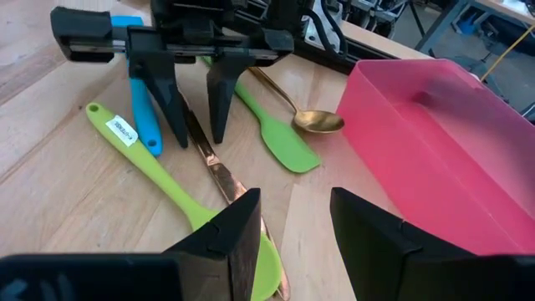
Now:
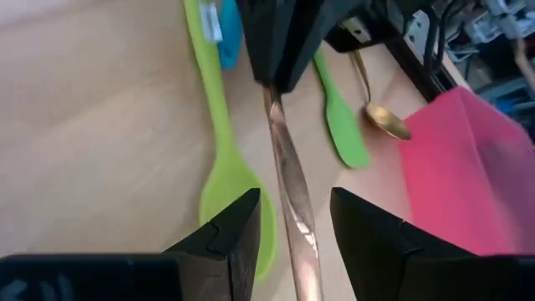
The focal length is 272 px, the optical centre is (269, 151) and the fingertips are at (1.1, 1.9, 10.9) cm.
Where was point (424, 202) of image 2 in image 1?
[387, 173]
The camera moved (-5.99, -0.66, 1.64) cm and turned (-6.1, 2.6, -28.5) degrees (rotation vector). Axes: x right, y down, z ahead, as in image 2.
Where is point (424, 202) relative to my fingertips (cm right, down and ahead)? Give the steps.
In image 1: (387, 173)
Lens distortion: small
Without the rotation = (387, 173) rotated by (6.1, -2.6, 28.5) degrees = (355, 194)
Parallax in x = 355 − 424 = -69 px
Pixels from centre = 355 − 269 = 86 px
Depth = (focal length × move right − pixels from centre × move ahead) ÷ parallax = (272 × (-5.99) − 86 × 1.64) ÷ (-69) = (-1629.28 − 141.04) ÷ (-69) = -1770.32 ÷ (-69) = 25.7 cm
Right of the camera ≈ 14.8 cm
Down from the camera ≈ 4.9 cm
From the fingertips = (right, down, depth) − fingertips = (14.8, 4.9, 25.7) − (1.1, 1.9, 10.9) = (13.7, 3.0, 14.8) cm
Between the fingers? no
